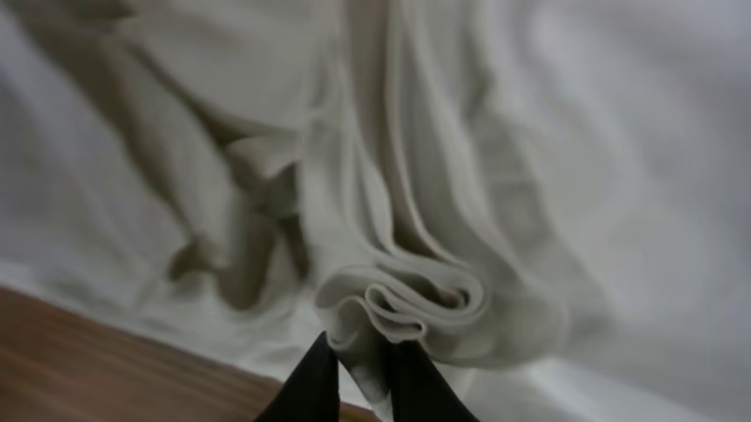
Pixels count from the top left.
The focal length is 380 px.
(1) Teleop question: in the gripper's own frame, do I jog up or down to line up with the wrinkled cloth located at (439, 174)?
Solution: up
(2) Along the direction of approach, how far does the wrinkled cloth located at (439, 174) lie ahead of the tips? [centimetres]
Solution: 1.6 centimetres
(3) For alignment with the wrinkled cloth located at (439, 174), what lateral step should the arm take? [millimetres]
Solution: 16 millimetres right
